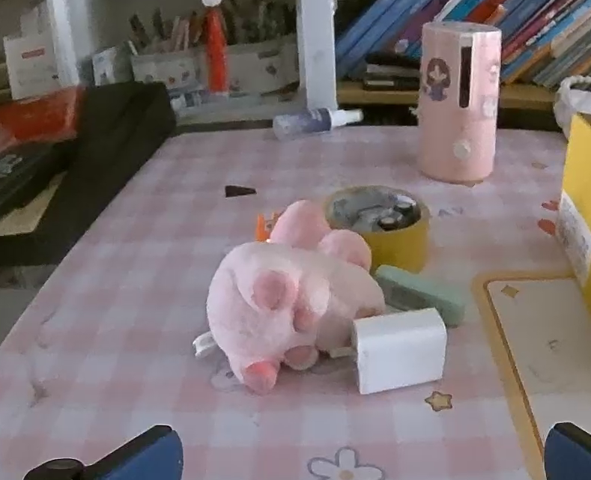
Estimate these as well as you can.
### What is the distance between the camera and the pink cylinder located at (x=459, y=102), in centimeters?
about 52.9 centimeters

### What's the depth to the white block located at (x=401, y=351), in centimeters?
about 30.7 centimeters

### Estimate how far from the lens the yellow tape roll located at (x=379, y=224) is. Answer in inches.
about 16.5 inches

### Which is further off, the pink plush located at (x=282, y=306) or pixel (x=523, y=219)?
pixel (x=523, y=219)

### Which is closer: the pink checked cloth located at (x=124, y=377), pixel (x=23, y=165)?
the pink checked cloth located at (x=124, y=377)

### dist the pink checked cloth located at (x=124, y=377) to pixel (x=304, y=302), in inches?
about 5.4 inches

